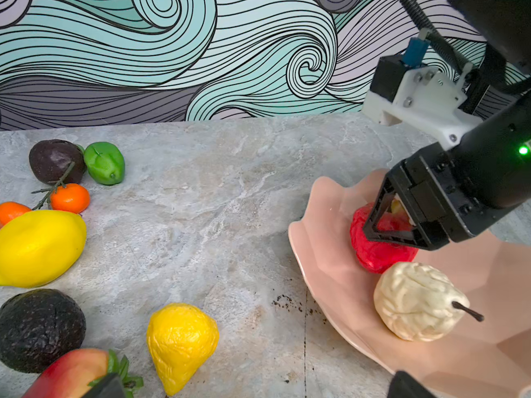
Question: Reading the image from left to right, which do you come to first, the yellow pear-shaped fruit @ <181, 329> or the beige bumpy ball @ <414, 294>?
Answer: the yellow pear-shaped fruit

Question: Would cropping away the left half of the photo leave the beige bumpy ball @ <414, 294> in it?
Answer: yes

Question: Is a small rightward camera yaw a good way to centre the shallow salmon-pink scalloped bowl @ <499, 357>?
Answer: yes

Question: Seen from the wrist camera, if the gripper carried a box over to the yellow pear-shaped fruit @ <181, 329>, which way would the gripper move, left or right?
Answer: left

